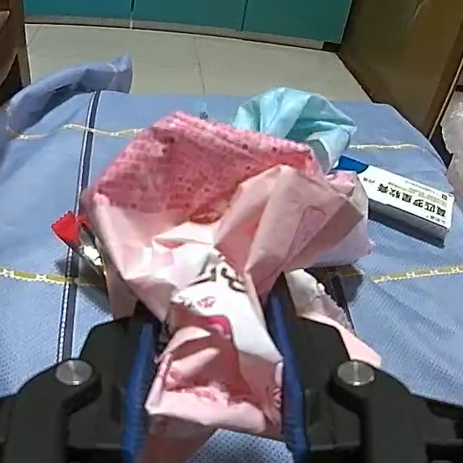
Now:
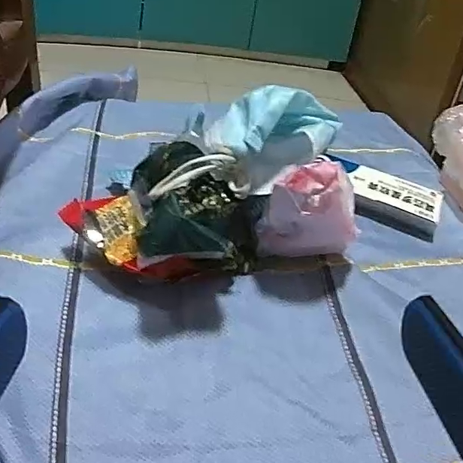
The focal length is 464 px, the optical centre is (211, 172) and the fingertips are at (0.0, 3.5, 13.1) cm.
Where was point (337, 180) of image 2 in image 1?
[354, 193]
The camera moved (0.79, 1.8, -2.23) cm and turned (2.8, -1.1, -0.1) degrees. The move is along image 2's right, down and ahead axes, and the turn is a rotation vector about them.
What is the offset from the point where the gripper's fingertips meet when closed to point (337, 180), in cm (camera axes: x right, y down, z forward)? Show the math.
Match in image 1: (354, 193)
Lens distortion: small
Corrected for the turn = (354, 193) rotated by (-2.8, 1.1, 0.1) degrees = (364, 216)
Parallax in y = 216 - 180 = 36 px
Pixels from centre = 216 - 172 = 44 px
Depth = (focal length · move down - pixels from centre · move ahead) / parallax = (464 · 1.8 - 44 · (-2.23)) / 36 = (835.2 - (-98.12)) / 36 = 933.32 / 36 = 25.9 cm
Right of the camera ≈ 7.2 cm
Down from the camera ≈ 0.4 cm
Offset = (right, down, depth) - fingertips = (7.2, 0.4, 25.9) - (0.0, 3.5, 13.1) = (7.2, -3.1, 12.8) cm
Between the fingers? no
